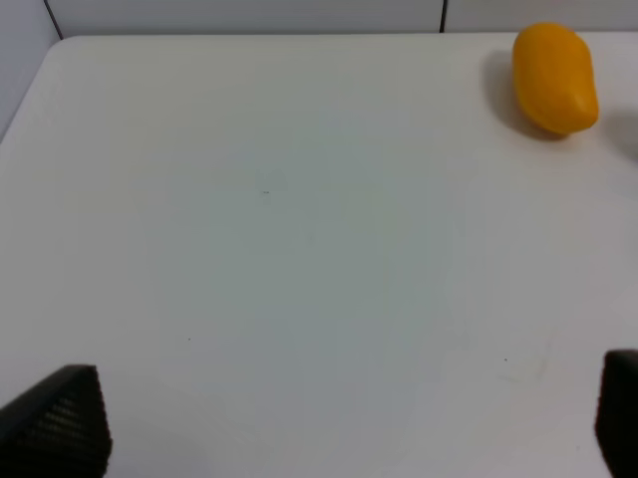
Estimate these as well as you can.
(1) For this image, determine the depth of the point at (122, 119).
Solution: It's about 533 mm away.
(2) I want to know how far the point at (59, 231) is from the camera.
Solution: Estimated at 451 mm.
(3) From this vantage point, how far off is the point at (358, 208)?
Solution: 464 mm.
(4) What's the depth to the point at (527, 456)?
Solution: Around 344 mm.
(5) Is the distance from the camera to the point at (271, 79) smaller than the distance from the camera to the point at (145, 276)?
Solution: No
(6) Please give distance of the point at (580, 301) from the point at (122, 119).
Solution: About 399 mm, straight-line.
